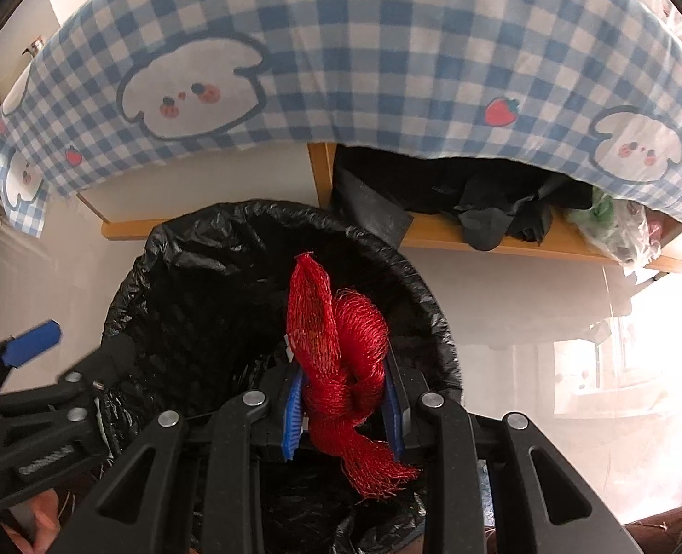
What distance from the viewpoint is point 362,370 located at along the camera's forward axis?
0.09m

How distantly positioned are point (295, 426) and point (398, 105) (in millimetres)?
168

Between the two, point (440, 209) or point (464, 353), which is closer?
point (440, 209)

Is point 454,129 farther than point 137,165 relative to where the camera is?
No

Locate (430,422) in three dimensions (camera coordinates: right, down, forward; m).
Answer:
(0.025, 0.040, 0.069)

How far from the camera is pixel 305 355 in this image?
94 mm

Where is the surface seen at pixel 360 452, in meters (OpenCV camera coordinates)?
(0.007, 0.066, 0.092)

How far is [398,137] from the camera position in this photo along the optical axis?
16.8cm

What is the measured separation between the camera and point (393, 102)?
0.14m

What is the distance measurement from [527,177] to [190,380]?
44.4cm

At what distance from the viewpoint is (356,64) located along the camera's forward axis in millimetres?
120

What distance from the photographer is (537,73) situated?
0.324 ft

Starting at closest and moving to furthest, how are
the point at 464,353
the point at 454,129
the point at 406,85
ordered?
the point at 406,85 → the point at 454,129 → the point at 464,353

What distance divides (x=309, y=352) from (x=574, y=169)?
0.24 m

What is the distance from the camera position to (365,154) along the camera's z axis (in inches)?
10.79

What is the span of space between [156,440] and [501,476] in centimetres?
8.9

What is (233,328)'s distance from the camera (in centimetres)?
31.3
